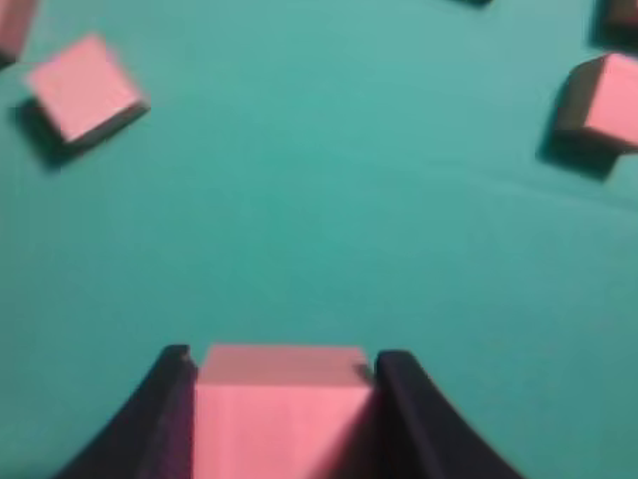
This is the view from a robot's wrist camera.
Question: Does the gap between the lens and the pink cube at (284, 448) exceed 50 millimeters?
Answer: yep

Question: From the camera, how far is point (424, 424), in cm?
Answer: 9.3 centimeters

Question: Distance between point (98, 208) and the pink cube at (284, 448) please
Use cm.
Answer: 19.8 centimeters

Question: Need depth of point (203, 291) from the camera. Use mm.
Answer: 286 millimeters

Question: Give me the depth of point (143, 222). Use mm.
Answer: 282 millimeters

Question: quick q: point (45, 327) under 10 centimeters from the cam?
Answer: nope

